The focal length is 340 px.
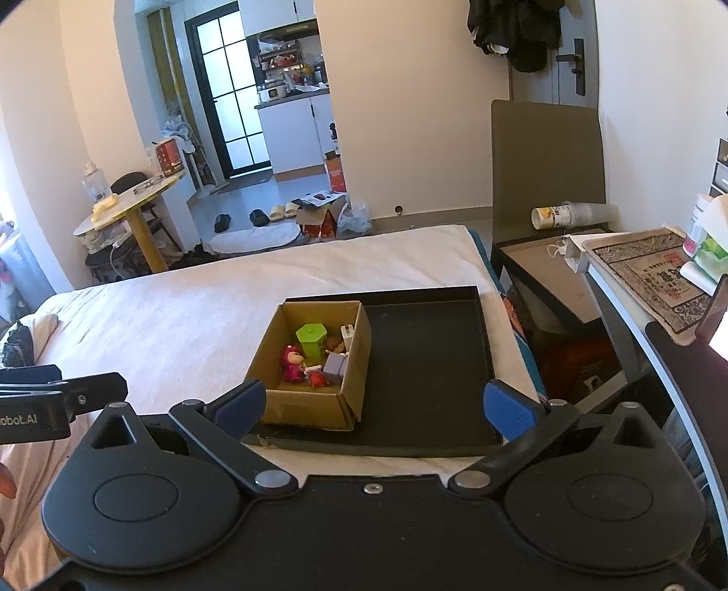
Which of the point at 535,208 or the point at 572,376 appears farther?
the point at 535,208

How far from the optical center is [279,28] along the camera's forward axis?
6.283ft

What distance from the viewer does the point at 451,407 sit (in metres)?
0.44

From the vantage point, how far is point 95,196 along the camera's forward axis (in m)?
0.97

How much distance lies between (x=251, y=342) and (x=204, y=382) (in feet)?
0.39

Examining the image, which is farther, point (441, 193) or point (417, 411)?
point (441, 193)

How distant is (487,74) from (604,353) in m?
1.28

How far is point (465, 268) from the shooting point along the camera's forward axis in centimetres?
66.7

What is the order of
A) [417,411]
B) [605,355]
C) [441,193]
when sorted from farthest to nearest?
1. [441,193]
2. [605,355]
3. [417,411]

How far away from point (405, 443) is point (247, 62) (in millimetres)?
3160

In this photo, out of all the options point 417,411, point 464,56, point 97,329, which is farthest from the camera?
point 464,56

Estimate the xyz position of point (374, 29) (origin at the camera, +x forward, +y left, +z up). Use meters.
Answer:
(1.111, -0.002, 1.154)

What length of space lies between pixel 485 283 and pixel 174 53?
334.7 centimetres

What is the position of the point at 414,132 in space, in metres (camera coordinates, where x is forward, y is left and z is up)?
(1.430, -0.187, 0.772)

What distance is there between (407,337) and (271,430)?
0.27 metres

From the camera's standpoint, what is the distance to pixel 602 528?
1.43 inches

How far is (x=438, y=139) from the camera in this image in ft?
4.74

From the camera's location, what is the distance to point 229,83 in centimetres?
239.7

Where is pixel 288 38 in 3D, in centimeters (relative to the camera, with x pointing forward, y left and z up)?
(210.9, 70.6, 214.7)

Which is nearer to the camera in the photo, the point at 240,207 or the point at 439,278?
the point at 439,278

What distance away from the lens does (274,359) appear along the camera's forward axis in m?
0.50

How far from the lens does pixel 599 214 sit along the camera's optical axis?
74.8 cm

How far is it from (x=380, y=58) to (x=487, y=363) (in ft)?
4.44
